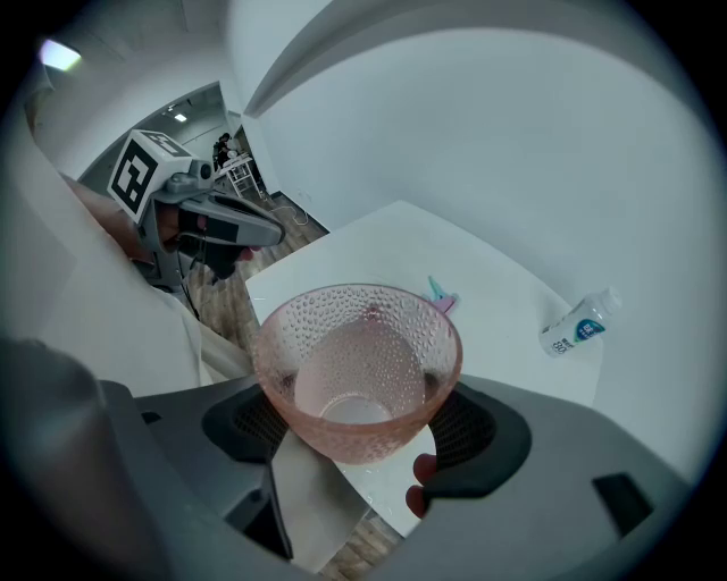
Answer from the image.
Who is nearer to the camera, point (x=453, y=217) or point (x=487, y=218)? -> point (x=487, y=218)
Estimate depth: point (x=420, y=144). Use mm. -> around 453 millimeters
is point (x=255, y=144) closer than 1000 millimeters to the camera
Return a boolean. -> false
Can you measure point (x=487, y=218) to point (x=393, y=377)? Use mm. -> around 553 millimeters
